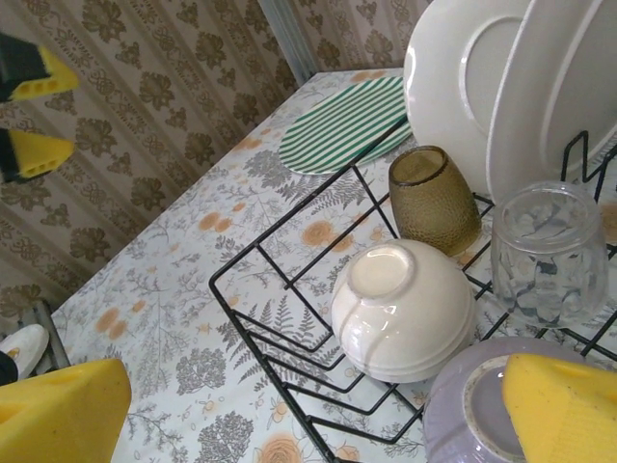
does the lilac bowl seen at x=468, y=415 exceed 300 mm in distance from the camera
Answer:
Nope
In this picture, how far from the camera is the cream bowl seen at x=403, y=307? Answer in a sentence.
Answer:
I'd say 250 mm.
depth of the surface at x=254, y=29
Tell me briefly.
Answer:
805 mm from the camera.
Depth reading at the surface at x=69, y=257? Tell me briefly.
Answer:
Close to 680 mm.
For this image, determine the depth of the surface at x=414, y=303. Answer in a sentence.
Answer:
The surface at x=414, y=303 sits about 250 mm away.
So how far away from us is the surface at x=1, y=285 in this picture? Tell me briefly.
Answer:
About 622 mm from the camera.
